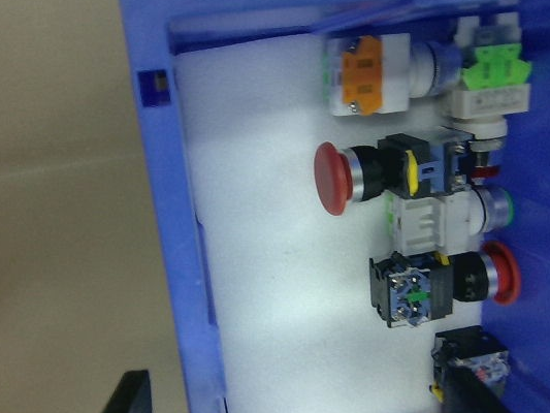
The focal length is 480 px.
Question: What's the distance from my viewpoint to pixel 330,336?
Answer: about 30.6 centimetres

Question: When you look at this photo, can you tell me which of the two, the blue wall at 185,269 or pixel 35,10, is positioned farther away from the camera that took it?
Answer: pixel 35,10

Question: Tell me how far into the scene pixel 74,25 sits, measured from the camera.
Answer: about 24.6 centimetres

